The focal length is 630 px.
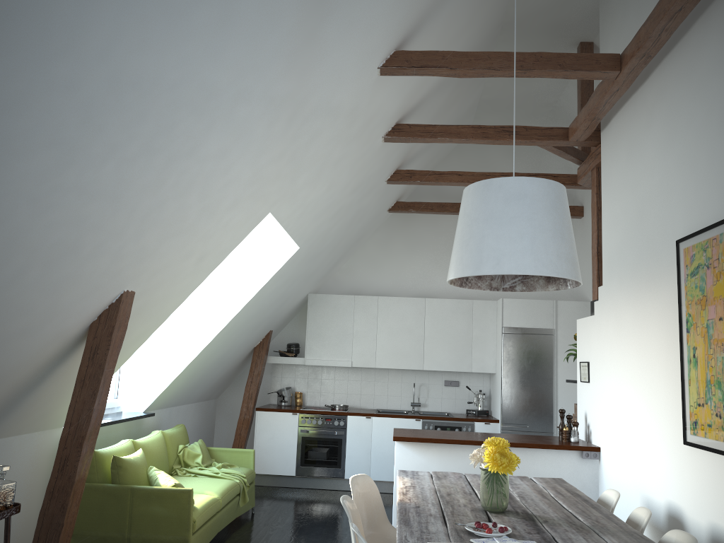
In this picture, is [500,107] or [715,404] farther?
[500,107]

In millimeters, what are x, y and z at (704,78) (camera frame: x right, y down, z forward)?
(1924, -1082, 3521)

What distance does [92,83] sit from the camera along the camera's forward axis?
7.30ft

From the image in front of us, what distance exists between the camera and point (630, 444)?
14.6 feet

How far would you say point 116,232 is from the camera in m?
3.12

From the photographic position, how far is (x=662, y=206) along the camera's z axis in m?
4.03

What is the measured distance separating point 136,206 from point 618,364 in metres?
3.62

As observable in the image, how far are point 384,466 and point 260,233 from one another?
346cm

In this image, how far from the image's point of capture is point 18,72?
76.4 inches

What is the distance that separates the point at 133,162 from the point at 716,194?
2.96 meters

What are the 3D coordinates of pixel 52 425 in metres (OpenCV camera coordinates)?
(-2.14, 1.07, 4.35)

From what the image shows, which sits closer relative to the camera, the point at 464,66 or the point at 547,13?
the point at 464,66

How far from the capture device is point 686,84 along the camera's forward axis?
3.74m

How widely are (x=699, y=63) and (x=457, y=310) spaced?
4698mm

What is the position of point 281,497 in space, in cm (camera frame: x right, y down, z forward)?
(-90, 250, 694)

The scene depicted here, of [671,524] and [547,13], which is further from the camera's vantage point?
[547,13]

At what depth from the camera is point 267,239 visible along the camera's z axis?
18.8ft

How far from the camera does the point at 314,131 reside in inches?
165

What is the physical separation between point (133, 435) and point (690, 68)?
207 inches

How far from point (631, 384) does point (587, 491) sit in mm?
1169

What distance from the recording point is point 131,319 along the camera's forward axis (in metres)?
4.08

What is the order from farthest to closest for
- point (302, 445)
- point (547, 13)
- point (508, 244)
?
point (302, 445)
point (547, 13)
point (508, 244)

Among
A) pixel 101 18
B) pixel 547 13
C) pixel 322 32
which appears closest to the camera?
pixel 101 18
